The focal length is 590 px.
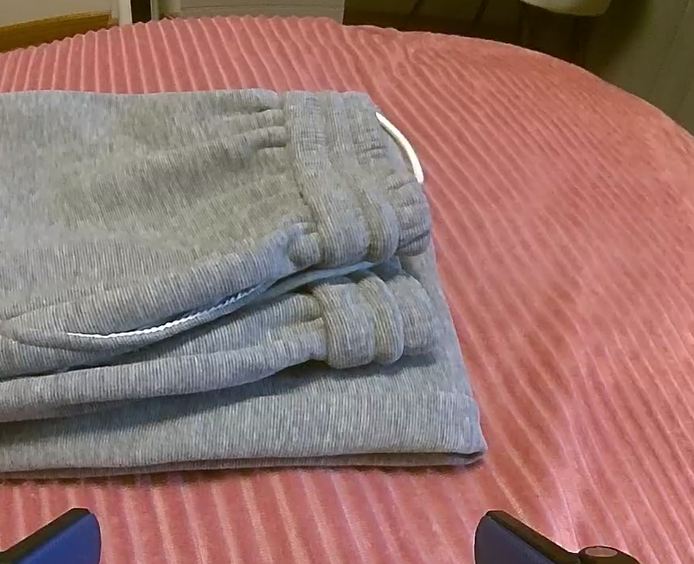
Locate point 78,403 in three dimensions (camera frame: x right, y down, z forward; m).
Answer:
(-0.101, 0.044, 0.205)

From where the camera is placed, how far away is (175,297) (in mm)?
215

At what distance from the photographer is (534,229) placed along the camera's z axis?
0.39 meters

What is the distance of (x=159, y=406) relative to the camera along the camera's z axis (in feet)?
0.74

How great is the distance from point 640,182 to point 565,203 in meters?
0.11

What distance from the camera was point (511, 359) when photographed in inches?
12.16

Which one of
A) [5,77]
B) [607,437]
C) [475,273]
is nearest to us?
[607,437]

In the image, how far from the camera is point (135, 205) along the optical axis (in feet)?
0.94

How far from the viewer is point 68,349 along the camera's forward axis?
0.20 metres

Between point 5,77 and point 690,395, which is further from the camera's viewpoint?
point 5,77

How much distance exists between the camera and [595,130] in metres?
0.51

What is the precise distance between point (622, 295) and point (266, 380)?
24.2cm

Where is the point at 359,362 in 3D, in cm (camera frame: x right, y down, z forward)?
(0.5, 3.4, 24.9)

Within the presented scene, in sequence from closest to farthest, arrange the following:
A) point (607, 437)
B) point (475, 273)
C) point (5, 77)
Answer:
point (607, 437) → point (475, 273) → point (5, 77)

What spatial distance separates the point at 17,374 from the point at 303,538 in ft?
0.43

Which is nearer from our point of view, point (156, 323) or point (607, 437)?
point (156, 323)

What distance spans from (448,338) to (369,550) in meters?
0.11

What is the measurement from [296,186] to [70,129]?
0.495 feet

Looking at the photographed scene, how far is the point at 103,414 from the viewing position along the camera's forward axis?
0.22 meters

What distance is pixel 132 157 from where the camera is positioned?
301mm

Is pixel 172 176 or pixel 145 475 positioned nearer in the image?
pixel 145 475

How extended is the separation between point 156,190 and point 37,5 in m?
1.64

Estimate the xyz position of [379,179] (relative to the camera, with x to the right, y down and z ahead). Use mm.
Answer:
(15, -46, 268)
